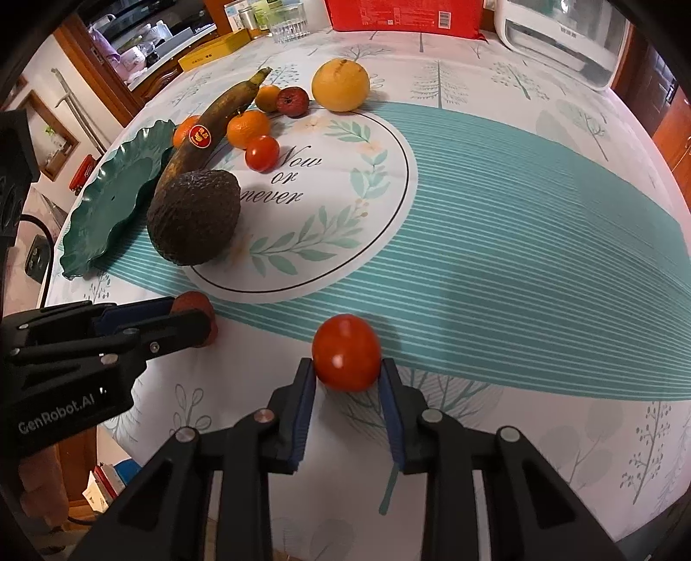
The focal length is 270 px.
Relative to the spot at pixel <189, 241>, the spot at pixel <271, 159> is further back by 5 centimeters.
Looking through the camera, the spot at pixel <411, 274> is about 15 centimeters away.
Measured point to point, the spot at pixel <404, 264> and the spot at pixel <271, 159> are 13 centimeters apart.
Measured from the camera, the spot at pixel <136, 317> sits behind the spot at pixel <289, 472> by 5 centimeters.
